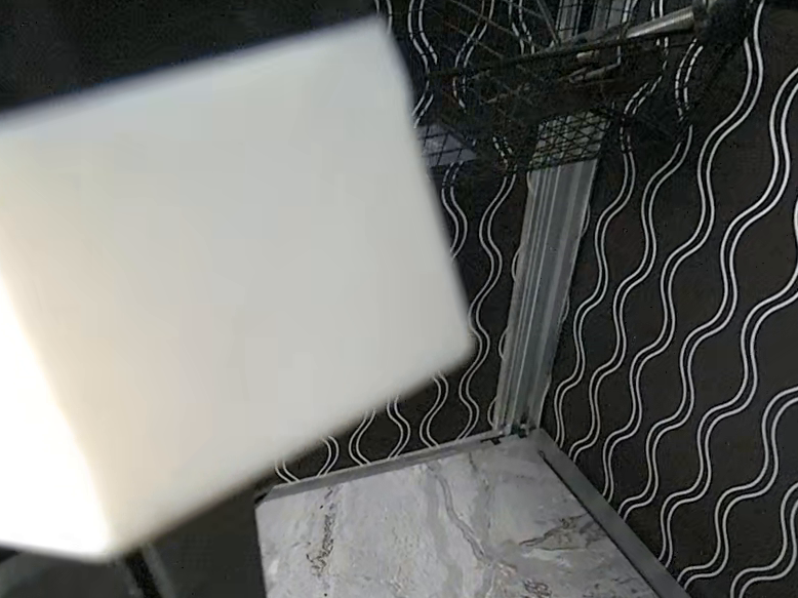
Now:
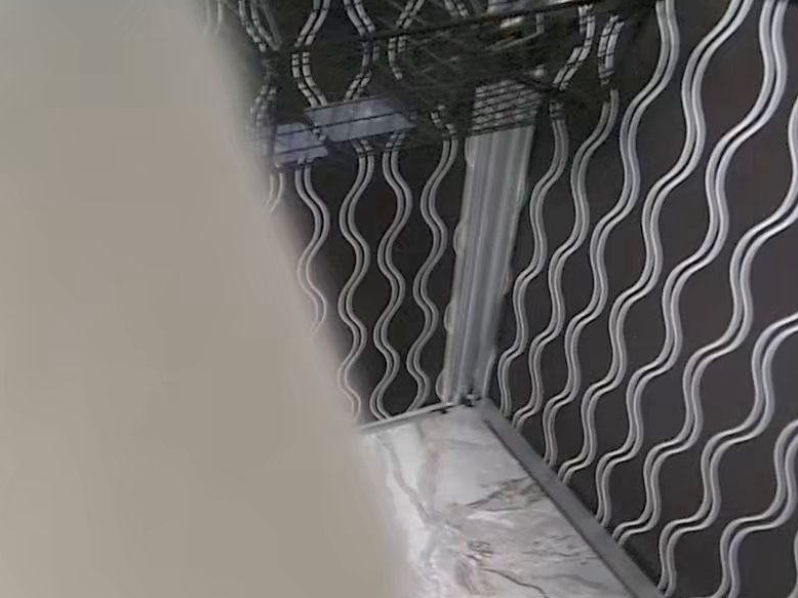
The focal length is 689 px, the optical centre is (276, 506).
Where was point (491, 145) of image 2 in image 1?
[557, 173]
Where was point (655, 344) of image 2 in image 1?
[730, 383]
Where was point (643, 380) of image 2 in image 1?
[715, 419]
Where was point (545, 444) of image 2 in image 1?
[603, 479]
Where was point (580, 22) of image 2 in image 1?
[663, 52]
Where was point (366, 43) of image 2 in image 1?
[430, 70]
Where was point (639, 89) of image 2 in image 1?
[720, 119]
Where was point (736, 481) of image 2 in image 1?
out of view
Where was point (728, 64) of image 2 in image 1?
out of view
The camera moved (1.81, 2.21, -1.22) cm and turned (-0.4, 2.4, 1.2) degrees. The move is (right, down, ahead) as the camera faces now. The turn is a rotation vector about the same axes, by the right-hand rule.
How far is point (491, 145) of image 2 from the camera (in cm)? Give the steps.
Same point in image 1: (557, 173)
Lens distortion: small, but non-square pixels can throw off triangulation
Depth ≈ 61.6 cm
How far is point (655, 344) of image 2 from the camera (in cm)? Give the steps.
Same point in image 1: (730, 383)
Lens distortion: small, but non-square pixels can throw off triangulation
Depth ≈ 52.7 cm
